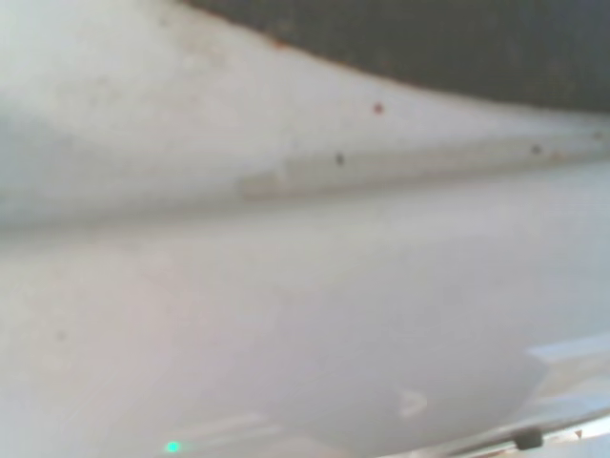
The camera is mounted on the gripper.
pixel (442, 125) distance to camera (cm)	7.2
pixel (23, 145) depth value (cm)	6.3
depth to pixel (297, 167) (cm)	6.9
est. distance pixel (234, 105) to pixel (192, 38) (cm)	0.9
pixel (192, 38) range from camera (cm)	6.5
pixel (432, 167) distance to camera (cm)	7.1
